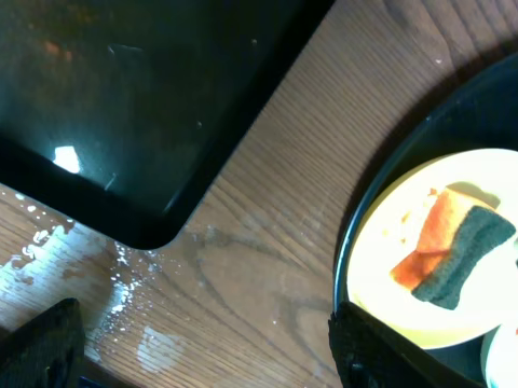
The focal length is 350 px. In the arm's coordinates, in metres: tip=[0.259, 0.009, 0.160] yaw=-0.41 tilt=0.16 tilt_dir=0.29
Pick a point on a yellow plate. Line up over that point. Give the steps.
Yellow plate: at (499, 176)
Where the gripper would land: (178, 161)
Gap right in the picture ≈ 0.245 m
Gap up in the picture ≈ -0.012 m
Picture right, in the arm's axes = (cos(yaw), sin(yaw)) = (cos(-0.41), sin(-0.41)) = (0.917, -0.399)
Picture up, in the arm's axes = (-sin(yaw), cos(yaw)) = (0.399, 0.917)
Move = gap right × picture right + gap up × picture up = 0.245 × (0.917, -0.399) + (-0.012) × (0.399, 0.917) = (0.220, -0.109) m
Goal = tip + move = (0.259, 0.009) + (0.220, -0.109) = (0.479, -0.100) m
Length of the move = √(0.220² + (-0.109)²) = 0.246 m
Lined up before moving (within 0.02 m)? 0.246 ≥ 0.02, so no
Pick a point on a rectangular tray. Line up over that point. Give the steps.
Rectangular tray: at (117, 87)
Where the gripper would land: (178, 161)
Gap right in the picture ≈ -0.039 m
Gap up in the picture ≈ 0.052 m
Picture right, in the arm's axes = (cos(yaw), sin(yaw)) = (cos(-0.41), sin(-0.41)) = (0.917, -0.399)
Picture up, in the arm's axes = (-sin(yaw), cos(yaw)) = (0.399, 0.917)
Move = gap right × picture right + gap up × picture up = -0.039 × (0.917, -0.399) + 0.052 × (0.399, 0.917) = (-0.015, 0.063) m
Goal = tip + move = (0.259, 0.009) + (-0.015, 0.063) = (0.244, 0.072) m
Length of the move = √((-0.015)² + 0.063²) = 0.065 m
Lined up before moving (within 0.02 m)? 0.065 ≥ 0.02, so no
